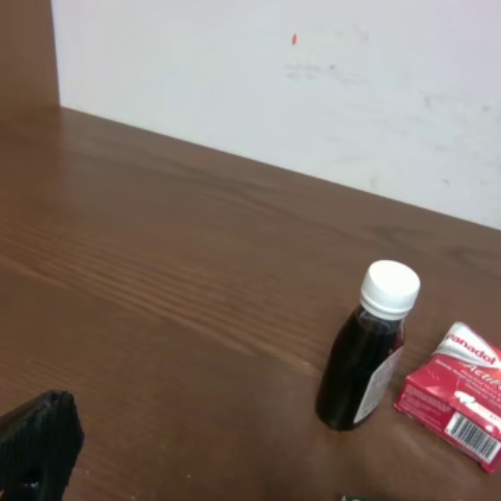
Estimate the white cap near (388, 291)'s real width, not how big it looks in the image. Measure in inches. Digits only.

1.1

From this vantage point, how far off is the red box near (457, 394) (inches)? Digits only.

11.3

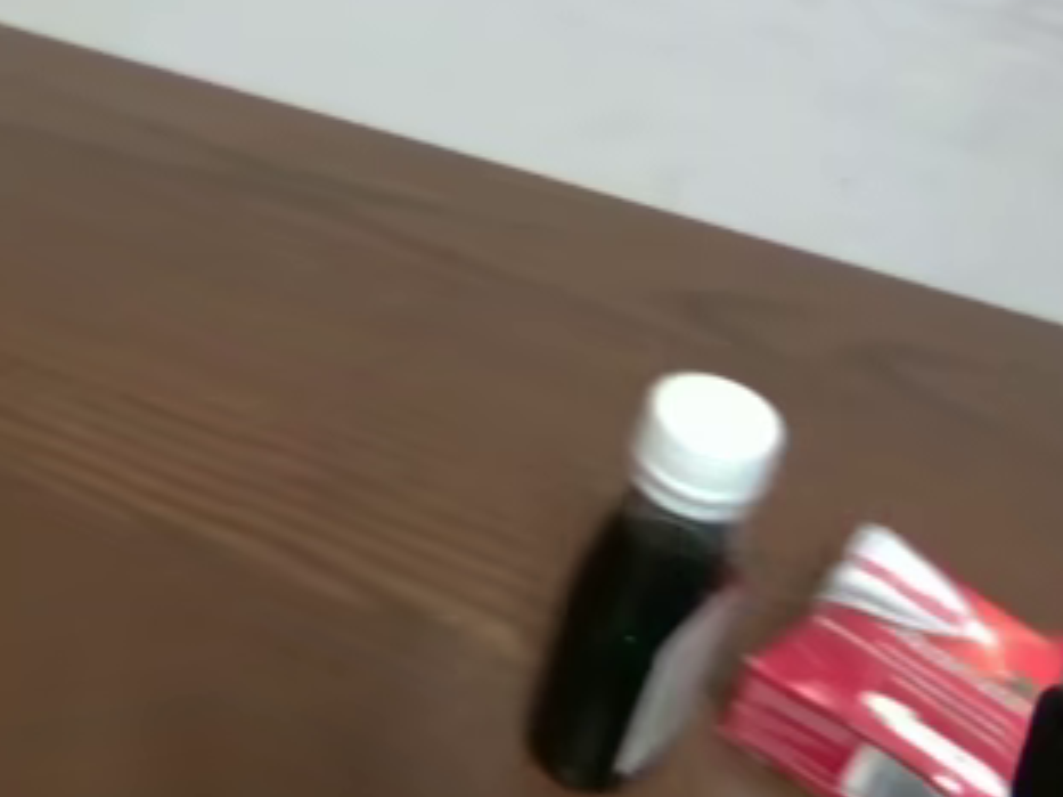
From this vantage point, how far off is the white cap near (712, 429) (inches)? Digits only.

9.6

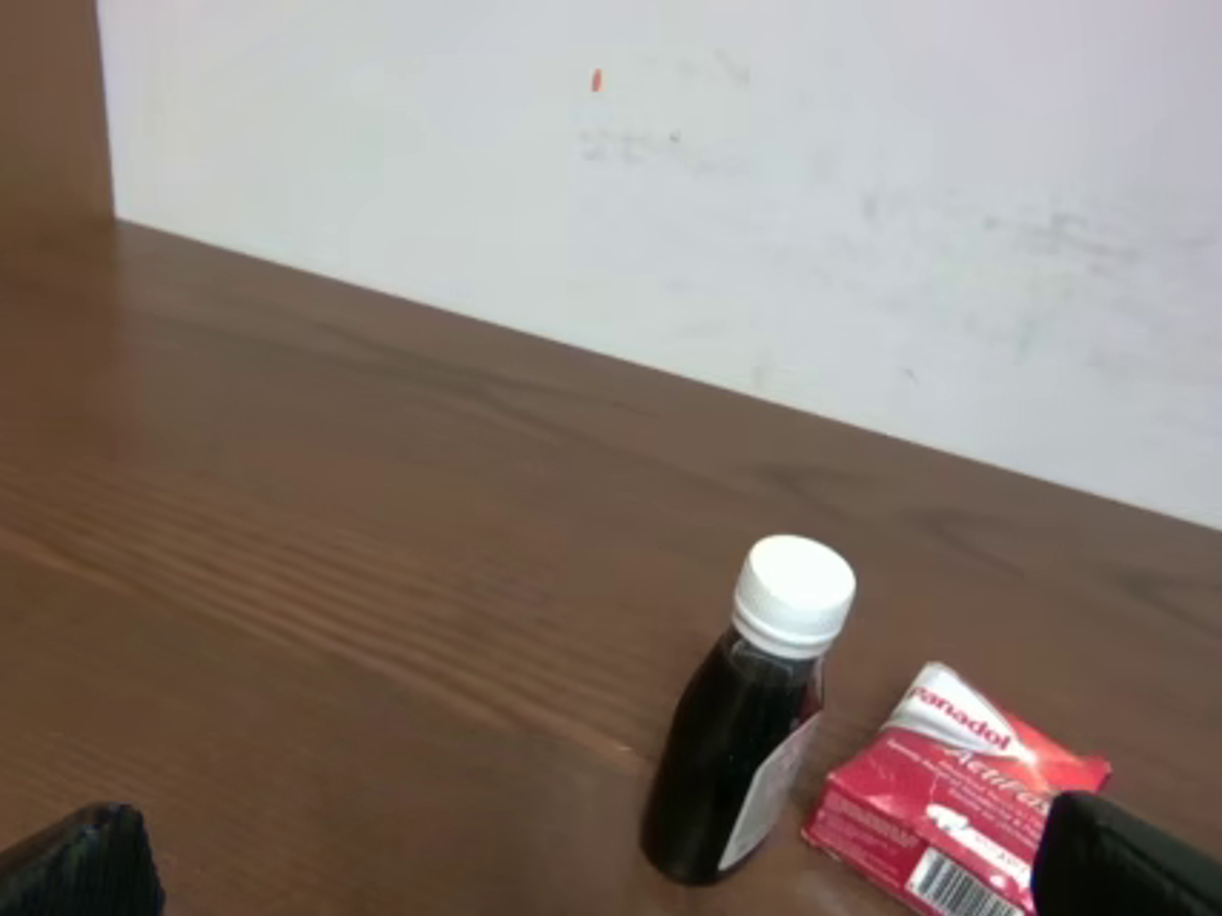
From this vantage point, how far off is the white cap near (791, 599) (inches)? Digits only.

9.4

